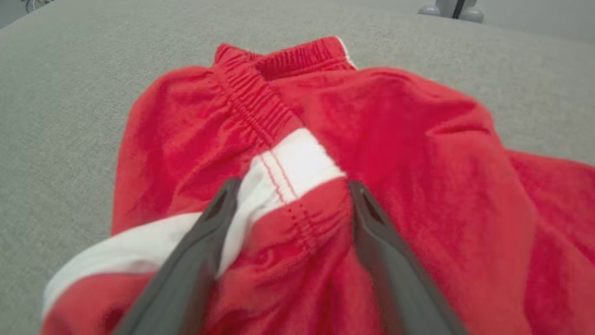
Distance of the garment seen at (412,143) from the lens in inches? Answer in JSON. -> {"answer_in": 4.4}
what's the real distance the elastic waistband seen at (255,99) to the garment seen at (412,143)
(Unit: inches) Answer in JSON. -> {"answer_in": 3.1}
What depth would a depth sensor at the camera report for the elastic waistband seen at (255,99) in inches? Answer in JSON. -> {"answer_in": 5.3}
depth of pixel (112,106)
(Unit: inches) Answer in JSON. -> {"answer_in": 7.4}
